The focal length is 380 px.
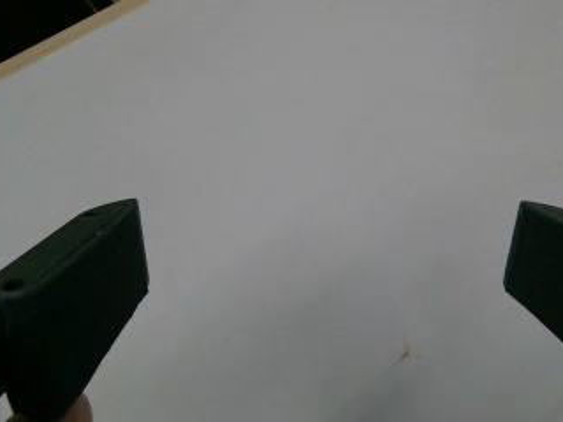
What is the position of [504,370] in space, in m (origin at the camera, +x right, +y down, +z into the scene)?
(0.085, 0.061, 0.141)

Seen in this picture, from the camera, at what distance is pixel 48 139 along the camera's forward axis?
29.6 cm

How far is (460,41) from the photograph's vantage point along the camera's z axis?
248mm

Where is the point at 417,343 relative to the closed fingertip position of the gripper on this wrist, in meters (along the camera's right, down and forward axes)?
(0.041, 0.052, 0.042)

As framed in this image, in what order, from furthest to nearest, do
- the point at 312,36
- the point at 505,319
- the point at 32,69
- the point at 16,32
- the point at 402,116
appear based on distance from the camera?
the point at 16,32 > the point at 32,69 > the point at 312,36 > the point at 402,116 > the point at 505,319

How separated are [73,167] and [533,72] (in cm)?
30.3

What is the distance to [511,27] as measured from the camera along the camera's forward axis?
0.803 ft

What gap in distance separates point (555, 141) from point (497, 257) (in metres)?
0.076

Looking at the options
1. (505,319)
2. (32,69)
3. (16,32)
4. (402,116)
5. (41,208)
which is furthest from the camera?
(16,32)

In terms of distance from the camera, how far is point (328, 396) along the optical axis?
5.95 inches

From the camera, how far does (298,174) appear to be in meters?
0.217

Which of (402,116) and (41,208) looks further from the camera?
(41,208)

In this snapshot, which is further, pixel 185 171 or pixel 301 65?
pixel 301 65

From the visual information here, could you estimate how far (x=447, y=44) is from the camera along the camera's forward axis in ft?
0.817

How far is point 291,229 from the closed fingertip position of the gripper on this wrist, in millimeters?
88

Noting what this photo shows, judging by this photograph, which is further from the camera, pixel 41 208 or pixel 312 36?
pixel 312 36

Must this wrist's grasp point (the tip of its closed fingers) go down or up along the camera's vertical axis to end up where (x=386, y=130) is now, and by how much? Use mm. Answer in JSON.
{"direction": "up", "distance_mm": 49}

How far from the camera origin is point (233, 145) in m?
0.245

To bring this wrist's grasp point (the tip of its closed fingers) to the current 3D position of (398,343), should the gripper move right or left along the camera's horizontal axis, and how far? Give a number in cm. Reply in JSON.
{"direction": "right", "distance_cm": 3.4}

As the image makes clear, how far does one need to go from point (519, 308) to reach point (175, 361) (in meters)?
0.150

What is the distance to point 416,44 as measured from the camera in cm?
25.6

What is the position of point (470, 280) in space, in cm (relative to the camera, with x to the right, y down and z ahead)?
(8.2, 3.0, 16.2)

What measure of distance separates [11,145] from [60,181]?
79mm

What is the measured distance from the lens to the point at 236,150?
0.242 metres

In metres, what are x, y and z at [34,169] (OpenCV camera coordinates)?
(-0.177, -0.030, 0.280)

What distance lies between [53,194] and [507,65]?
0.987 ft

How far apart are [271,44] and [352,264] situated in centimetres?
19.8
